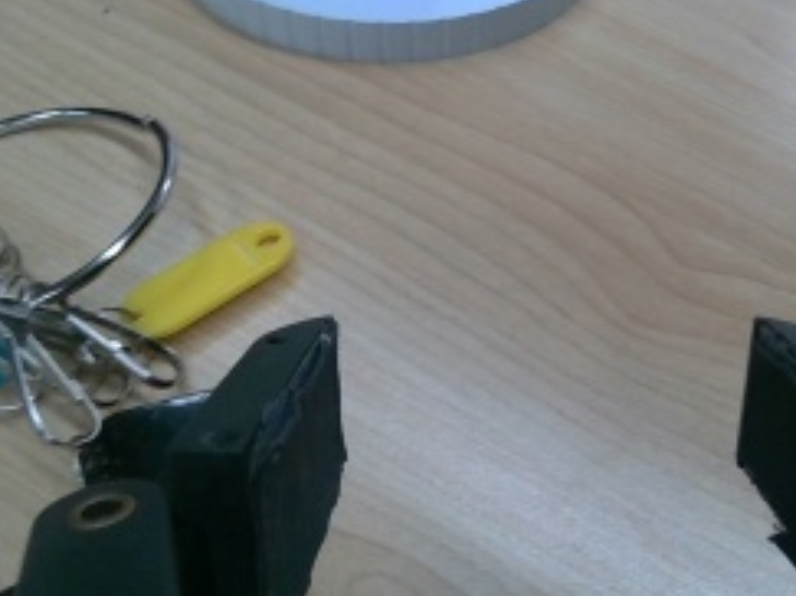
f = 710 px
The estimated length of the yellow tag is 46 millimeters.
The yellow tag sits 188 millimeters from the camera.
